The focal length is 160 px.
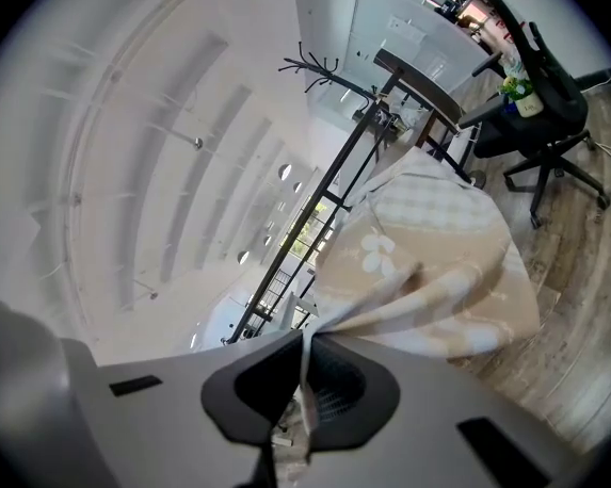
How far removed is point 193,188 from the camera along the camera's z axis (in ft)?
10.813

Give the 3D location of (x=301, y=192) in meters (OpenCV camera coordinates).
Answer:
(-0.181, -2.244, 6.844)

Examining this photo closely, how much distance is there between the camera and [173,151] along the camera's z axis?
2335 mm

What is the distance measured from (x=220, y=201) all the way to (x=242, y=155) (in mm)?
1512

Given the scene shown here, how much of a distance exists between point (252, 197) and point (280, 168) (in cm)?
183.1

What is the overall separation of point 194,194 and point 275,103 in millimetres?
2923

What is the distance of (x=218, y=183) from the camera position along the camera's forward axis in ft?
12.955

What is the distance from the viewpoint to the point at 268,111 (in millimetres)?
3608

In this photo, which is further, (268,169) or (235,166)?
(268,169)

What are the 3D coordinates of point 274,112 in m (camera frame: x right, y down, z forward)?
(-0.796, -3.468, 3.573)

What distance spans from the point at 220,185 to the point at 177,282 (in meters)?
3.085

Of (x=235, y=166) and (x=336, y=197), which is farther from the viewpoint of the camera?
(x=235, y=166)

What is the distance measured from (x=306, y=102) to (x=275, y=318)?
384.1 centimetres

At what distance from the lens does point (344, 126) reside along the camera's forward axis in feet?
10.873

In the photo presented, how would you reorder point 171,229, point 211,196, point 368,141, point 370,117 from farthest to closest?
point 211,196 → point 171,229 → point 368,141 → point 370,117

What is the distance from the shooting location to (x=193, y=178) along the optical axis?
3158 mm

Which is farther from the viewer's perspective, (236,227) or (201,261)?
(236,227)

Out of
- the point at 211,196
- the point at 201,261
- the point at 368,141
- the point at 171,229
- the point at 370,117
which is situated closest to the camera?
the point at 370,117

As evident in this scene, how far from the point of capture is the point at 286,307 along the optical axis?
3.683 ft

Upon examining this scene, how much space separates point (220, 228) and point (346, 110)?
16.134ft

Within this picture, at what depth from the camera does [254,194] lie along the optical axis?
5.706m

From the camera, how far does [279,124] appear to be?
409.4 centimetres

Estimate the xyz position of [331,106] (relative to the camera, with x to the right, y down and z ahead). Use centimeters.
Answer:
(62.5, -337.9, 327.4)
